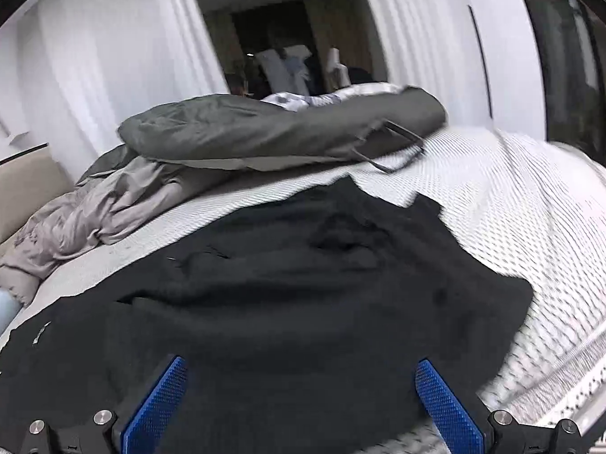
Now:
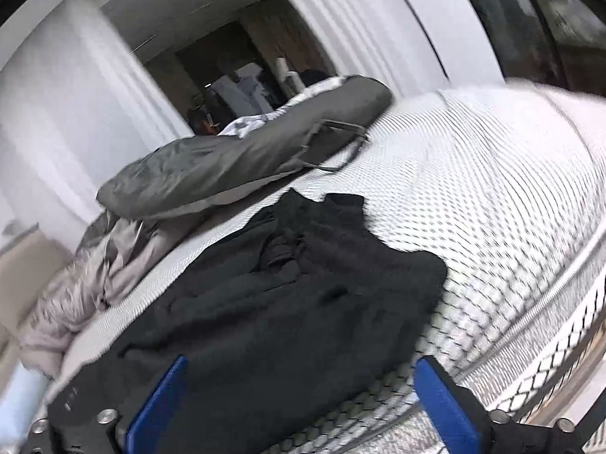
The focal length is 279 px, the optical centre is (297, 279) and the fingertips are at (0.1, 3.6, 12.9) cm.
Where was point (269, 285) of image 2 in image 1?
[336, 266]
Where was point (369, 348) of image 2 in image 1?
[468, 357]
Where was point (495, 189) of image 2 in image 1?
[554, 239]
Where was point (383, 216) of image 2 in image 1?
[454, 232]
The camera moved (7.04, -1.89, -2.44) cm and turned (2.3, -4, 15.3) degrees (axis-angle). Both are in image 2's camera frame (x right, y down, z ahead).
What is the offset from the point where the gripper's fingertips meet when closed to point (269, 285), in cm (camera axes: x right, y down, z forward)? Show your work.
In image 1: (336, 266)
Lens distortion: small
Corrected for the turn = (336, 266) rotated by (-2.3, 4, -15.3) degrees = (352, 264)
Disparity in x = 352 − 269 = 83 px
Pixels from centre = 352 − 297 = 55 px
Depth = (focal length × move right − pixels from centre × move ahead) ÷ disparity = (279 × 7.04 − 55 × (-2.44)) ÷ 83 = (1964.16 − (-134.2)) ÷ 83 = 2098.36 ÷ 83 = 25.3 cm
Right of the camera = (x − centre x) × depth ÷ focal length = (269 − 297) × 25.3 ÷ 279 = -2.5 cm
Down from the camera = (y − centre y) × depth ÷ focal length = (285 − 279) × 25.3 ÷ 279 = 0.5 cm
From the fingertips = (right, down, depth) − fingertips = (-2.5, 0.5, 25.3) − (0.1, 3.6, 12.9) = (-2.6, -3.1, 12.4) cm
Between the fingers? no
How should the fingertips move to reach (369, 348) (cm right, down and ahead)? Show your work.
In image 1: (468, 357)
Lens distortion: too large to triangulate
Depth by eye ≈ 13.7 cm
Right of the camera ≈ 3.7 cm
Down from the camera ≈ 3.5 cm
From the fingertips = (right, down, depth) − fingertips = (3.7, 3.5, 13.7) − (0.1, 3.6, 12.9) = (3.6, -0.1, 0.8) cm
Between the fingers? maybe
